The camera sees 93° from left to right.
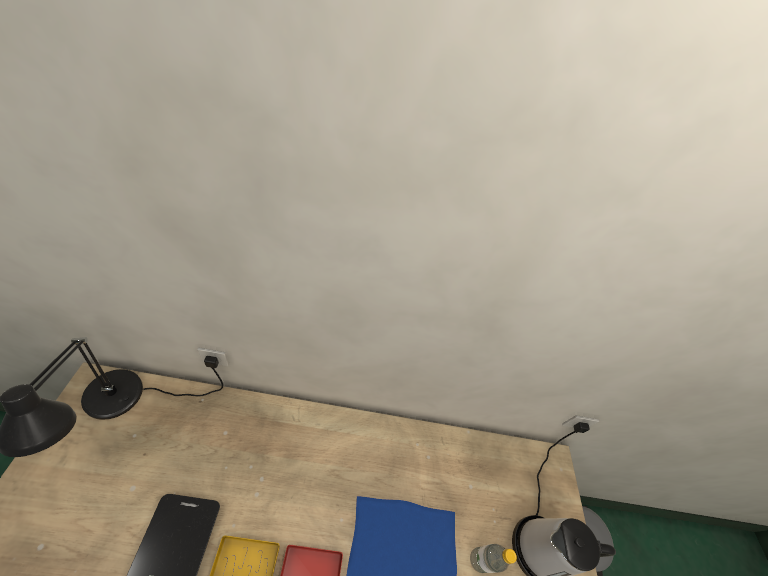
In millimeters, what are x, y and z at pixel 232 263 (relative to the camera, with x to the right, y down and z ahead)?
(-335, -54, 798)

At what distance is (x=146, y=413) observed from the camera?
46.85 inches

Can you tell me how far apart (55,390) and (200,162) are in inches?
62.33

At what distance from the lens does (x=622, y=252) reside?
0.663 m

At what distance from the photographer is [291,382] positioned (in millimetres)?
1240

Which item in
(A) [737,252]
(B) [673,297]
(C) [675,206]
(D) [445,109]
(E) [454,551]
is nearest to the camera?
(D) [445,109]

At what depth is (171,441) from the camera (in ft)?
3.781

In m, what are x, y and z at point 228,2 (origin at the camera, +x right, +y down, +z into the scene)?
(-0.187, -0.343, 0.434)

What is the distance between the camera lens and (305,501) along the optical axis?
111.7 centimetres

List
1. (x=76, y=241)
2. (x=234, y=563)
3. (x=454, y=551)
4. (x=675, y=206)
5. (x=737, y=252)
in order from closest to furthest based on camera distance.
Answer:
(x=675, y=206)
(x=737, y=252)
(x=76, y=241)
(x=234, y=563)
(x=454, y=551)

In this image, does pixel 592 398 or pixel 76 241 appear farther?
pixel 592 398

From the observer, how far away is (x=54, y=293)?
96.4 cm

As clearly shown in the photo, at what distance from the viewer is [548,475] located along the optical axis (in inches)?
51.38

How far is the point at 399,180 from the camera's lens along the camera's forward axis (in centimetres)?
59.6

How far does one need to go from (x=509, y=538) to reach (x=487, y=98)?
4.197 feet

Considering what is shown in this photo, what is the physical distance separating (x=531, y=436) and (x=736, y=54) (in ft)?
4.251

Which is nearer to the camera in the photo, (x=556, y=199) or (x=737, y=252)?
(x=556, y=199)

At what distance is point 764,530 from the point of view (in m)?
2.106

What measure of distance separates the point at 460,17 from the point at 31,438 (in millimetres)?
1114

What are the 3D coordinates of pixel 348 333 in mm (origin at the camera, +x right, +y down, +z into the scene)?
(-95, 122, 967)

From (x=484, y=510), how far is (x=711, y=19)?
130.4 centimetres

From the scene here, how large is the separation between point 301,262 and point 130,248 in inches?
15.08

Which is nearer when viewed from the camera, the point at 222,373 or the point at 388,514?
the point at 388,514
